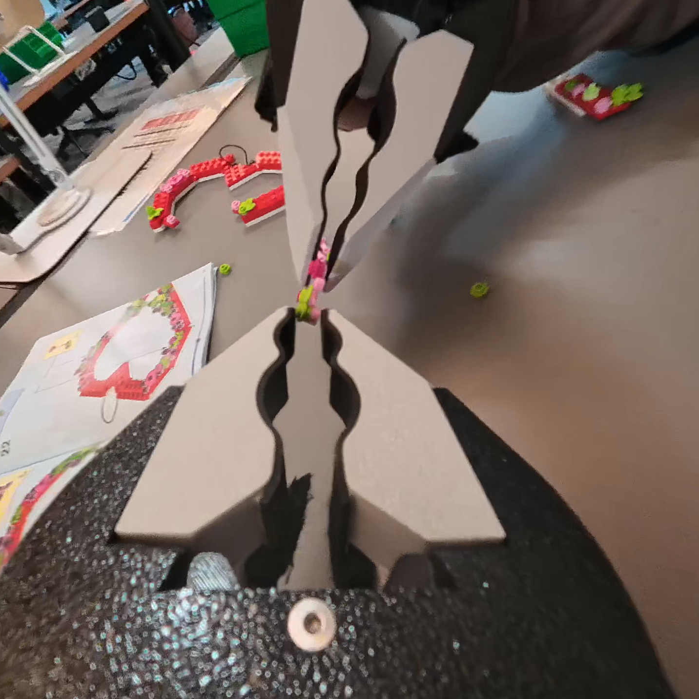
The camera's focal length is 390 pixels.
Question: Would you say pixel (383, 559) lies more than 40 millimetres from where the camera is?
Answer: yep

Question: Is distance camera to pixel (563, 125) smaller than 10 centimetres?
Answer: nope

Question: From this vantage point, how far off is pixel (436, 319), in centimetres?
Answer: 19.9 centimetres

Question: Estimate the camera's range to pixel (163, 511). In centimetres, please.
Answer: 6.4 centimetres

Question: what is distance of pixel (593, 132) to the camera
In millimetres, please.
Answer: 241 millimetres

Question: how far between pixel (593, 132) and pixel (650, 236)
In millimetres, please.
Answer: 89 millimetres

